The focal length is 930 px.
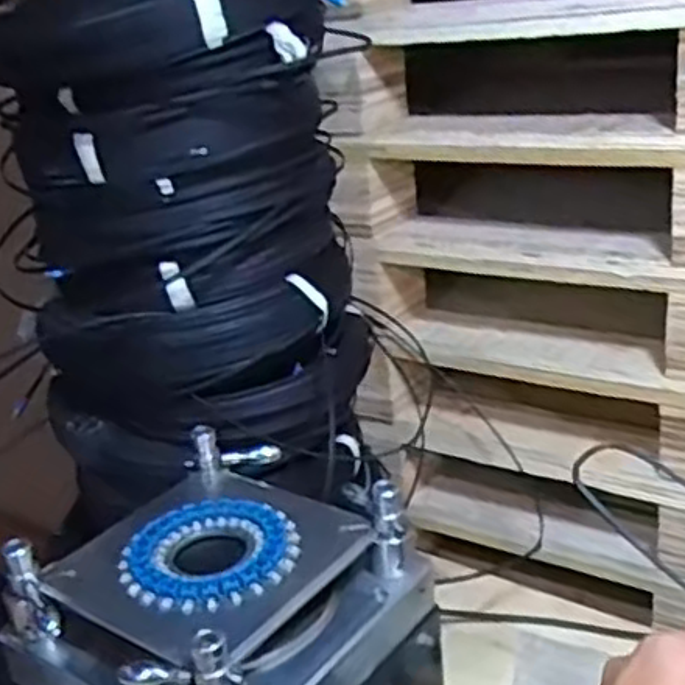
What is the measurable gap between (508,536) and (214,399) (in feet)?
1.573

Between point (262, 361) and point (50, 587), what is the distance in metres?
0.348

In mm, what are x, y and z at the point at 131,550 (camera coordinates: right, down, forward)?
(-142, 140, 620)

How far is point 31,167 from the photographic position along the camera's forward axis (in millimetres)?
968

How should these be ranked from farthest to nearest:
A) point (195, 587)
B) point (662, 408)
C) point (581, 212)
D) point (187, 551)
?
point (581, 212) > point (662, 408) > point (187, 551) > point (195, 587)

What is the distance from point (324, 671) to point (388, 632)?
70 millimetres

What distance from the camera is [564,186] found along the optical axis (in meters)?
1.039

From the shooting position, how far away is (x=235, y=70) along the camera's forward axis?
0.817m

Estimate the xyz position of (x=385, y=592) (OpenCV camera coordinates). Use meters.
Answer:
(0.029, 0.170, 0.626)

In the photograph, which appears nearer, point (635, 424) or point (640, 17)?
point (640, 17)

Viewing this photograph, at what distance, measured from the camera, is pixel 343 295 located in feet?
3.218

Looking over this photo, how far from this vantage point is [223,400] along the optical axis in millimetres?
909

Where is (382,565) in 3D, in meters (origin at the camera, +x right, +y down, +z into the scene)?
(0.027, 0.154, 0.634)

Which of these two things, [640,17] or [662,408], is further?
[662,408]

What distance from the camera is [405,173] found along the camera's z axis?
3.643 ft

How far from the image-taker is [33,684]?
2.034 feet

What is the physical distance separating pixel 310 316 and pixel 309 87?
0.230m

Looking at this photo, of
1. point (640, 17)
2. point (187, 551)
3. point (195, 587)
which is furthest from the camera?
point (640, 17)

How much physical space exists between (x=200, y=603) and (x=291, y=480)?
41.0 cm

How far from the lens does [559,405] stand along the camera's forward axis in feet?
3.352

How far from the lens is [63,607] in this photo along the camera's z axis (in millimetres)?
598

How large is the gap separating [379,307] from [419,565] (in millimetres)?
504

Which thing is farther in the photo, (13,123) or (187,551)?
(13,123)
